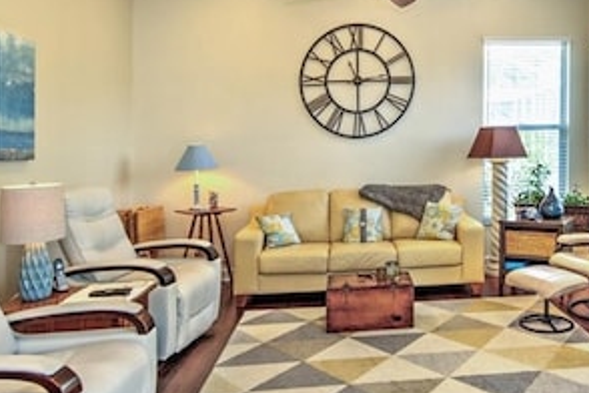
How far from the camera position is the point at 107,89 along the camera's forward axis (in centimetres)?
534

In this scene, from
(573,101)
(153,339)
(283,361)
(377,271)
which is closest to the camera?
(153,339)

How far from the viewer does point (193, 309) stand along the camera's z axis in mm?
3959

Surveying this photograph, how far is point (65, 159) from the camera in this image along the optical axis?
4687mm

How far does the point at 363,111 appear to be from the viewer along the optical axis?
5.75m

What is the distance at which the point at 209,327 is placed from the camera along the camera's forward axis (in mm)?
4372

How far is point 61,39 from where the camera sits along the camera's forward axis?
4.53 m

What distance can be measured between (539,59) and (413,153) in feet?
5.43

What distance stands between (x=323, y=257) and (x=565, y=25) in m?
3.43

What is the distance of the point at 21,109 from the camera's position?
13.2ft

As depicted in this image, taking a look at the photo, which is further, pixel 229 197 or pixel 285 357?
pixel 229 197

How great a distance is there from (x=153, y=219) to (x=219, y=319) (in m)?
1.36

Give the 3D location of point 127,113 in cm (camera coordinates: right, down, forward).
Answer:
(-156, -81, 581)

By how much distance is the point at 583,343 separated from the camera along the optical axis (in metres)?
3.69

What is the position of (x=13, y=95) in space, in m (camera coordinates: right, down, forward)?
(-1.74, -0.65, 3.92)

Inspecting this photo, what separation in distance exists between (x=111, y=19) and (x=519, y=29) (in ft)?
12.8

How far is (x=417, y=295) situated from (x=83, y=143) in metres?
3.07

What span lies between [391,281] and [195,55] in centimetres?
304

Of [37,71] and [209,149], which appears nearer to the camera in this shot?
[37,71]

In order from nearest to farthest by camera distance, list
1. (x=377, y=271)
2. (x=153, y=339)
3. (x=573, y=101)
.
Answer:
(x=153, y=339) → (x=377, y=271) → (x=573, y=101)

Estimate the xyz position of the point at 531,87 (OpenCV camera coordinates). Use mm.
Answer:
(2471, -1132, 5706)

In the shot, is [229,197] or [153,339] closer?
[153,339]

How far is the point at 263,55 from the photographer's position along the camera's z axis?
18.9 feet
